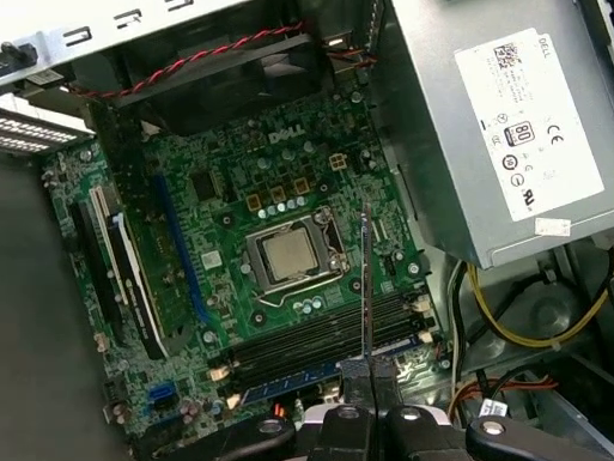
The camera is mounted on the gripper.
the depth move for the white printed label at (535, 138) to reach the processor socket, relative to the camera, is farther
Since the white printed label won't move, the processor socket must go to the right in the image to meet it.
Vertical direction of the processor socket from the white printed label in the frame: down
